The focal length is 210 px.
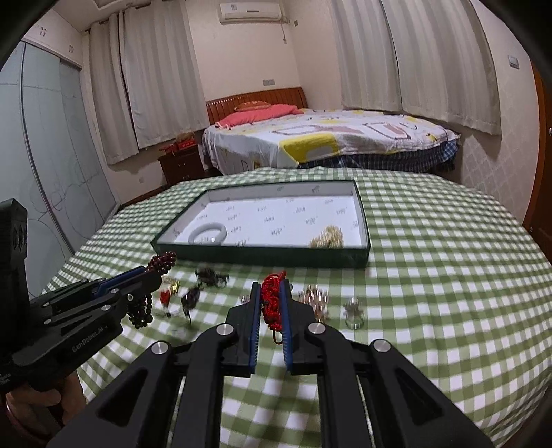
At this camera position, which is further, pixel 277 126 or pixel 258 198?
pixel 277 126

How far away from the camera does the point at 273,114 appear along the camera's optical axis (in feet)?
6.52

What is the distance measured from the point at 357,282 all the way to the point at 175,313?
8.66 inches

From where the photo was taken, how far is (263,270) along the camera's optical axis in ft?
0.88

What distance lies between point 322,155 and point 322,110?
7.135 ft

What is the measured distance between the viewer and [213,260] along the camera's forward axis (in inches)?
11.48

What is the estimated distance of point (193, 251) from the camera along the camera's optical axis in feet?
0.96

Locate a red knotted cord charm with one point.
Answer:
(273, 303)

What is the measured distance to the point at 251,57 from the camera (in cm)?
202.3

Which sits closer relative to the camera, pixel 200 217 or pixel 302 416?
pixel 302 416

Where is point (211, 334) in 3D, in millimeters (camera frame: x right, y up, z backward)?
(-22, -37, -71)

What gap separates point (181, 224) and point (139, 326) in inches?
10.63

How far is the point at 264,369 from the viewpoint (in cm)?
15.9

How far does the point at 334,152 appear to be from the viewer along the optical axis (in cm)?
67.6

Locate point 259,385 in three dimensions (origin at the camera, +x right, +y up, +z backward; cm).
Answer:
(-0.8, -12.6, -14.6)

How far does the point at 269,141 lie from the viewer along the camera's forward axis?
676 mm

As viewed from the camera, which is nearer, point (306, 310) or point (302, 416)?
point (306, 310)

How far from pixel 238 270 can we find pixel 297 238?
0.316 ft
